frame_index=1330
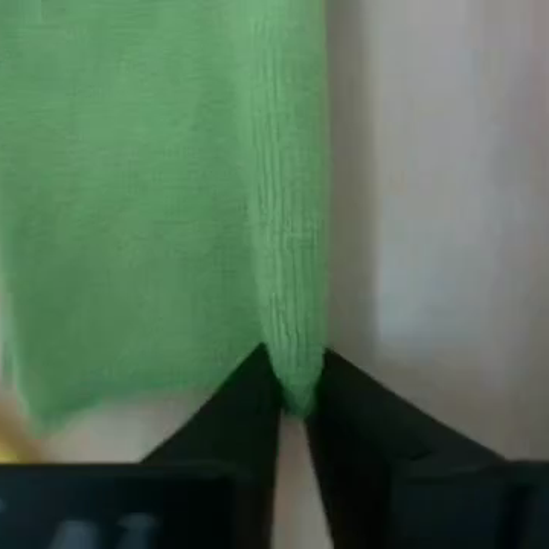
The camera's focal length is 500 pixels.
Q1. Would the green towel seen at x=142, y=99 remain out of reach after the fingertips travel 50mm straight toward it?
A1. Yes.

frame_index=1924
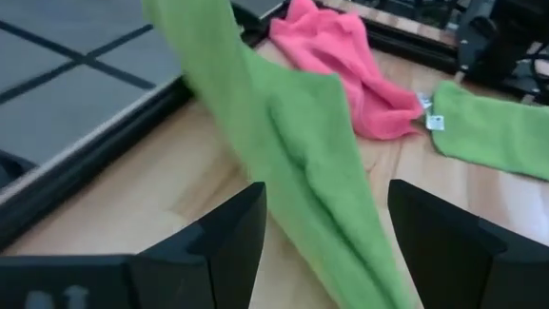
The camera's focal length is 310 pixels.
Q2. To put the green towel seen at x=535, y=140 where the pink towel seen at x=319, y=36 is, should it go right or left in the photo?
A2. Left.

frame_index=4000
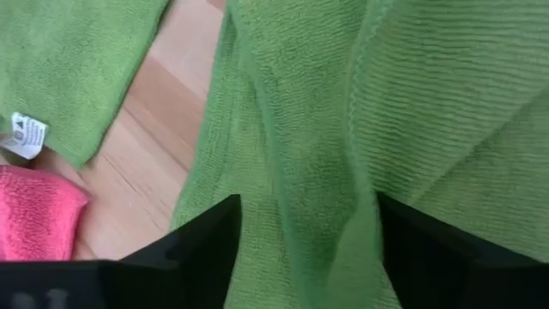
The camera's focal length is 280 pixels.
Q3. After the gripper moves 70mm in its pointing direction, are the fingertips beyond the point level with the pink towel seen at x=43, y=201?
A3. Yes.

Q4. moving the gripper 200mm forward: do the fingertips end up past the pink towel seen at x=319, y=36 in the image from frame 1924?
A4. No.

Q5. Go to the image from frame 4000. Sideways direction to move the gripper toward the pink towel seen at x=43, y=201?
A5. Left.

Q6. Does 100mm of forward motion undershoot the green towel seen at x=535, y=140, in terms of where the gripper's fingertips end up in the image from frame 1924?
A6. Yes.

